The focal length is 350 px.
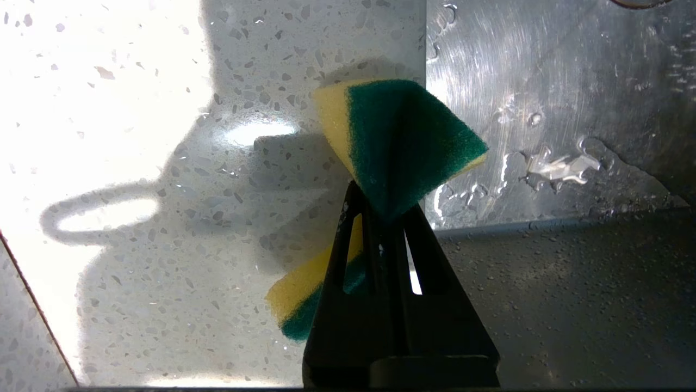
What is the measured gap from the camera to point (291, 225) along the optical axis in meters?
0.14

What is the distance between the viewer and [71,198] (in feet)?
0.42

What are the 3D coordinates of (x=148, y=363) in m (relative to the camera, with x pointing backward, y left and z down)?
(-0.158, 0.088, 0.072)

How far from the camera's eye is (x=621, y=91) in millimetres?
317

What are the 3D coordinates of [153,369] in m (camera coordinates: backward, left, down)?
(-0.159, 0.086, 0.075)

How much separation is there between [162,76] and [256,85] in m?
0.03

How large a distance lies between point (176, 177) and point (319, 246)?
0.06 m

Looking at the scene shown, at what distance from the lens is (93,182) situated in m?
0.13

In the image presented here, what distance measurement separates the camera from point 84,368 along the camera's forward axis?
0.514ft

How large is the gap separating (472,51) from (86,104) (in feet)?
0.95

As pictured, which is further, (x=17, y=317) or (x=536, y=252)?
(x=536, y=252)

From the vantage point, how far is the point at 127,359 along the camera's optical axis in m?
0.16

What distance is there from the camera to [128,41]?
0.11 m

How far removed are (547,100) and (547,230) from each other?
13.4 centimetres

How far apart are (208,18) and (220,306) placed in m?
0.11

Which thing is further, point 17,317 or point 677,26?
point 677,26

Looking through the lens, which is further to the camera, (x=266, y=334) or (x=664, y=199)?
(x=664, y=199)

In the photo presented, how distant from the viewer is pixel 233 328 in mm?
153

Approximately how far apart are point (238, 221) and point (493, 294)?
251 millimetres

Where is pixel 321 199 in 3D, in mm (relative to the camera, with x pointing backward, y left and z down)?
(-134, 9, -1)

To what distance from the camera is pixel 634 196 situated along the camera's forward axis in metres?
0.37
